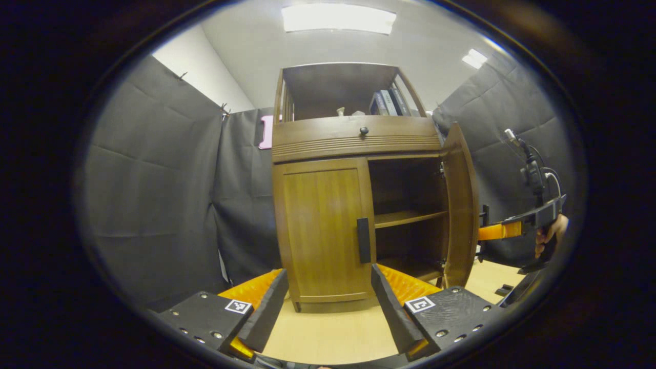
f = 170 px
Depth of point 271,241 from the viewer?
721 millimetres
